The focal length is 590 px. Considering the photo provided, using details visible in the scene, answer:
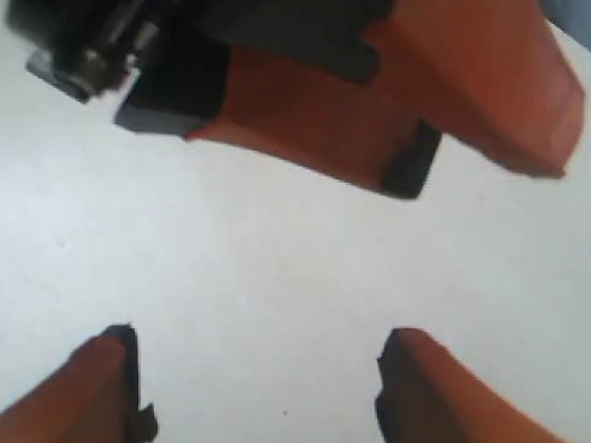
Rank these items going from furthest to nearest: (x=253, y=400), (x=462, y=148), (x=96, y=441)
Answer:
(x=462, y=148) → (x=253, y=400) → (x=96, y=441)

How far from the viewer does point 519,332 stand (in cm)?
33.8

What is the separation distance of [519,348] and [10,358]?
0.27 m

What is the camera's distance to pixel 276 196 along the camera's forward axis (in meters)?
0.37

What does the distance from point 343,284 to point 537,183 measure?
16.9 cm

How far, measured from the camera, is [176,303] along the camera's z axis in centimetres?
31.7

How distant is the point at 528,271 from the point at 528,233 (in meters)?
0.03

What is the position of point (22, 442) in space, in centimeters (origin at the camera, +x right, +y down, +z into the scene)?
(-3.4, 2.8, 7.3)

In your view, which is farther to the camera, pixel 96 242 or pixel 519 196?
pixel 519 196

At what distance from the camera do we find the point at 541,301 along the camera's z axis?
0.35 meters

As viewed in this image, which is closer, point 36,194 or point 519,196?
point 36,194

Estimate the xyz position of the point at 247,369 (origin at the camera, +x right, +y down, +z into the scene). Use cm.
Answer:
(-2.4, 7.5, 30.0)

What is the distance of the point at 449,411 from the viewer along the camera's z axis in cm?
8.7

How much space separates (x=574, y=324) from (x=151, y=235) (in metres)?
0.25

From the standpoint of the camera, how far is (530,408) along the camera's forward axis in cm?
31.1

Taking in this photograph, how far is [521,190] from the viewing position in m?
0.41

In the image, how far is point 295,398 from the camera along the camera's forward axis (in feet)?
0.97

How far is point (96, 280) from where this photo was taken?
1.046ft

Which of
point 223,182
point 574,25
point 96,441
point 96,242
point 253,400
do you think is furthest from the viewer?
point 574,25

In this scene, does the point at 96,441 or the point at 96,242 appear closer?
the point at 96,441

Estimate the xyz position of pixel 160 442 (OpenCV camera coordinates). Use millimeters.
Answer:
(-62, 102, 273)

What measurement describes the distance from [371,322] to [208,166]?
14.5cm

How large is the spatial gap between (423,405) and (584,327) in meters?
0.29
